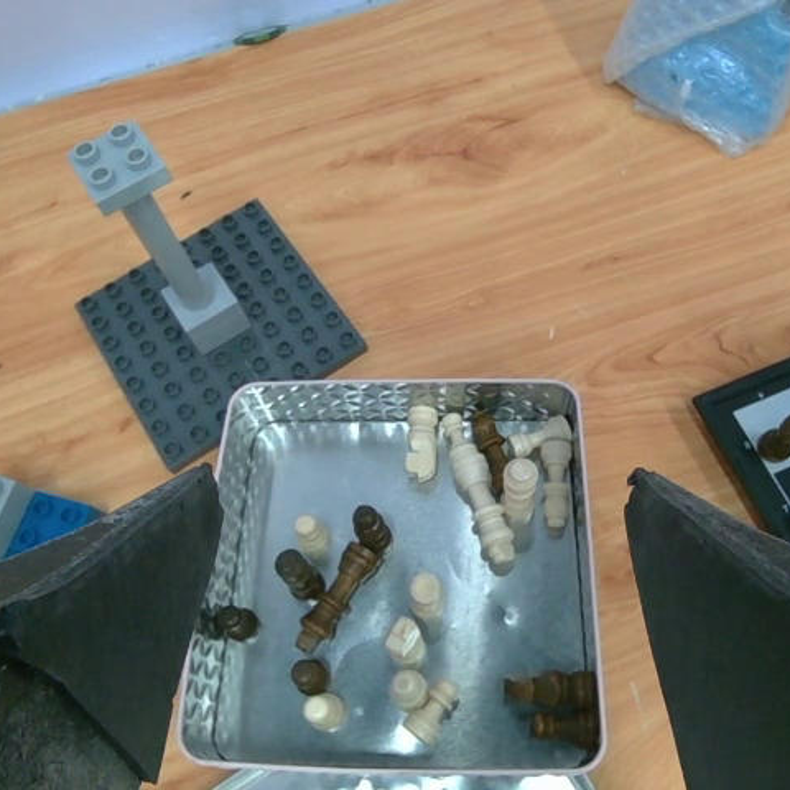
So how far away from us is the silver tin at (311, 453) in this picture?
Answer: Estimated at 0.385 m.
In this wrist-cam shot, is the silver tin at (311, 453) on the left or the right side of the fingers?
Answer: Left, no doubt.
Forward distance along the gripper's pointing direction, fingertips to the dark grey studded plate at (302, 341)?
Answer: 0.201 m in the pointing direction.
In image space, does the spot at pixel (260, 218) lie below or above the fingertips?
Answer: In the photo, the spot at pixel (260, 218) is above the fingertips.
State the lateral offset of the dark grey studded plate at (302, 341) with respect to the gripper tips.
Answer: About 0.071 m to the left.
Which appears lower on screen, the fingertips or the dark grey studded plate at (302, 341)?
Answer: In the camera image, the fingertips appear lower than the dark grey studded plate at (302, 341).
